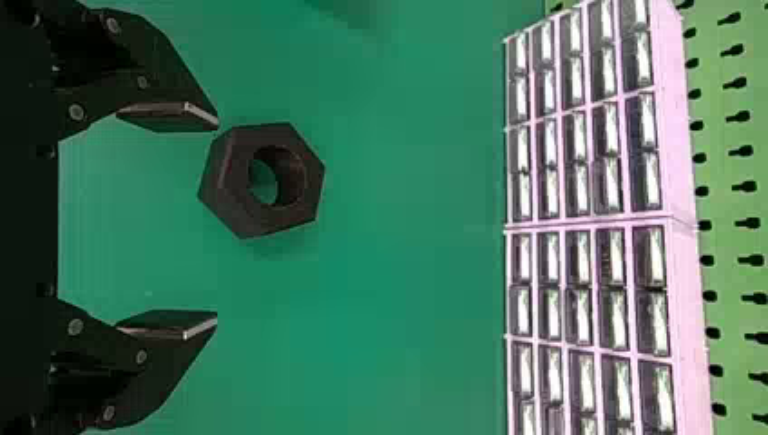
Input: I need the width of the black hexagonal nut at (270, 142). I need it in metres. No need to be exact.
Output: 0.10 m
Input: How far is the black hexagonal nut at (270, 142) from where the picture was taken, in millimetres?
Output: 308 mm
